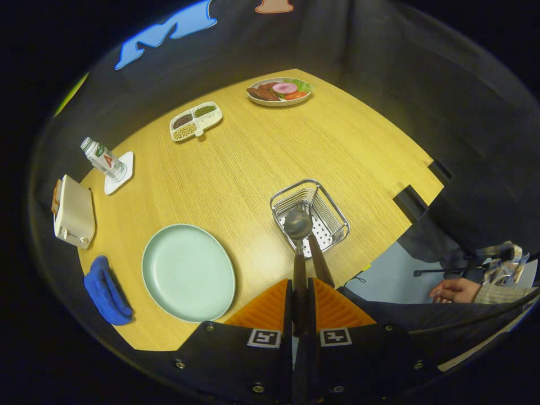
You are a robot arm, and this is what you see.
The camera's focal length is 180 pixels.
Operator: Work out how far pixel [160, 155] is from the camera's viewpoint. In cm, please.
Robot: 42.2 centimetres
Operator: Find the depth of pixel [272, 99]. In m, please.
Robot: 0.476 metres
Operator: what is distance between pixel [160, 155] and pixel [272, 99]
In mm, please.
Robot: 379 millimetres
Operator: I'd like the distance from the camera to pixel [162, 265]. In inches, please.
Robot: 11.2 inches
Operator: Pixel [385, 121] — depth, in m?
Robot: 0.436 metres
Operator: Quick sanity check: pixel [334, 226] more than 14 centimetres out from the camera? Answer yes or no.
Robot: yes
